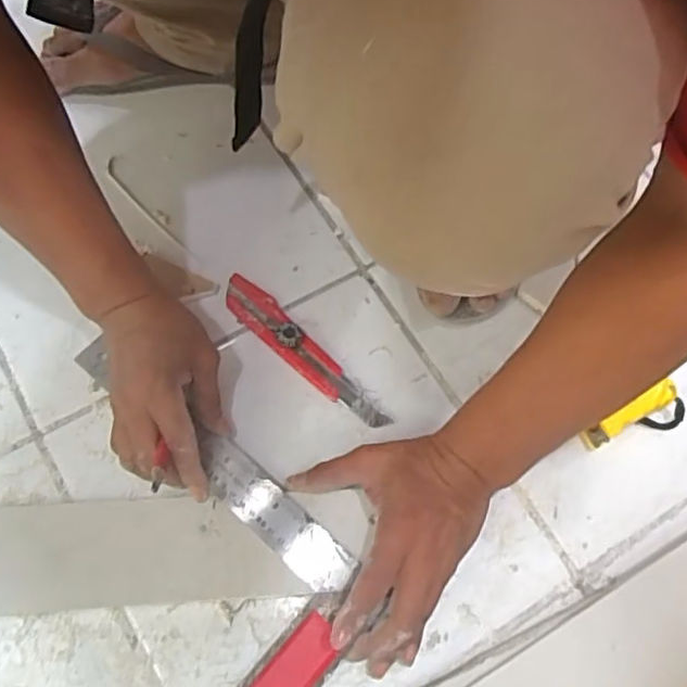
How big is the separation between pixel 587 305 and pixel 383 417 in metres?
0.189

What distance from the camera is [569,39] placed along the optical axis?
8.30 inches

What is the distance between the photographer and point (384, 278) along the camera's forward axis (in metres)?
0.571

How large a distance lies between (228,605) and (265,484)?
0.286 feet

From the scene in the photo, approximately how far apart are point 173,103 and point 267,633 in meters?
0.475

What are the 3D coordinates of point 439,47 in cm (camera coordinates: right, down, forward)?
(2.9, -9.2, 20.8)

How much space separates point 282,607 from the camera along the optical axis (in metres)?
0.457

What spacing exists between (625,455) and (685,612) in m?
0.120

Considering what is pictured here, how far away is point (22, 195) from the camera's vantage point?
1.233ft

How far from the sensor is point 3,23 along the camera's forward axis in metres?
0.362

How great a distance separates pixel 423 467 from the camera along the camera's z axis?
456 mm

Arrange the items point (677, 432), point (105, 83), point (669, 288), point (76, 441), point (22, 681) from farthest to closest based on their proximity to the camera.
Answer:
1. point (105, 83)
2. point (677, 432)
3. point (76, 441)
4. point (22, 681)
5. point (669, 288)

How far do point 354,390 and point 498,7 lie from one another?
352 mm

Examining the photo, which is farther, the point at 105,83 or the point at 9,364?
the point at 105,83

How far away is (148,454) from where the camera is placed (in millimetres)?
436

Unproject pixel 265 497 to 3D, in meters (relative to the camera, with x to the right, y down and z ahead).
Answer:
(-0.058, 0.114, 0.477)

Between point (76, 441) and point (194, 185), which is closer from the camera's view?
point (76, 441)

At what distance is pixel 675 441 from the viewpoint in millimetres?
539

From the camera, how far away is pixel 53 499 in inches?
18.29

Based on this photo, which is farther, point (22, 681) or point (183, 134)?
point (183, 134)

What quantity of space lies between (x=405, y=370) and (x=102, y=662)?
1.008 feet

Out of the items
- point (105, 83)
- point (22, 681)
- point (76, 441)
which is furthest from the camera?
point (105, 83)

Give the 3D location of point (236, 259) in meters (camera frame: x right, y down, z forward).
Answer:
(-0.094, -0.071, 0.560)
